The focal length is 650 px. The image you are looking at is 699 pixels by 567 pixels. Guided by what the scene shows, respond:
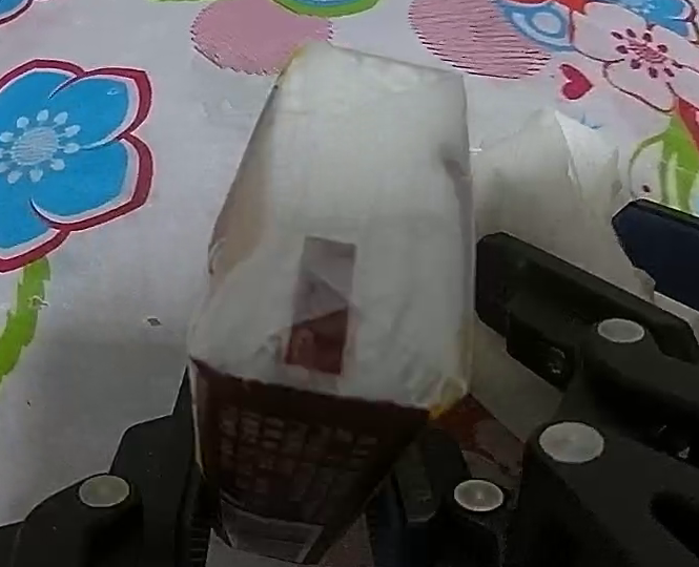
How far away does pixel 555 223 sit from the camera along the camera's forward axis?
0.144 metres

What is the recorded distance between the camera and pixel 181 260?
0.171 meters

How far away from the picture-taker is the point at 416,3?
248mm

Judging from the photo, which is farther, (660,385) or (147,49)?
(147,49)

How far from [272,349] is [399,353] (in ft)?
0.036

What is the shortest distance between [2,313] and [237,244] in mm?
127

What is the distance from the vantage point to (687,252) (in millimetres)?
128

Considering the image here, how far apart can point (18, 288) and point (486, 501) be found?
13.7 cm

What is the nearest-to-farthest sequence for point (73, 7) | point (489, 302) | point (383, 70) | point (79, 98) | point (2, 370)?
point (383, 70) < point (489, 302) < point (2, 370) < point (79, 98) < point (73, 7)

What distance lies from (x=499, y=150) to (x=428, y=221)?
0.097m

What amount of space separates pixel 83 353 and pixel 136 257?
0.104 ft

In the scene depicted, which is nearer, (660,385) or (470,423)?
(660,385)

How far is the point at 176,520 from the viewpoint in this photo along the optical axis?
77mm

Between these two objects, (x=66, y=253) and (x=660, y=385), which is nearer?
(x=660, y=385)

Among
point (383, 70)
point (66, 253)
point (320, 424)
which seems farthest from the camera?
point (66, 253)

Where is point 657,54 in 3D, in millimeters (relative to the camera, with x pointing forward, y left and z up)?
(242, -134, 93)

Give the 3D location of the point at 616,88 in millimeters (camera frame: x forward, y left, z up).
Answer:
(228, -105, 72)

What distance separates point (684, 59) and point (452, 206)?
0.243 metres

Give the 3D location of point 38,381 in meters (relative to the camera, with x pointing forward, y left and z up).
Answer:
(0.147, 0.076, -0.026)

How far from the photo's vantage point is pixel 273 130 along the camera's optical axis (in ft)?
0.228

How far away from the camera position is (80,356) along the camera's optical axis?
0.499ft

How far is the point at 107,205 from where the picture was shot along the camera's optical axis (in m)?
0.179

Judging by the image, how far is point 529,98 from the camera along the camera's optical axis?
220 mm
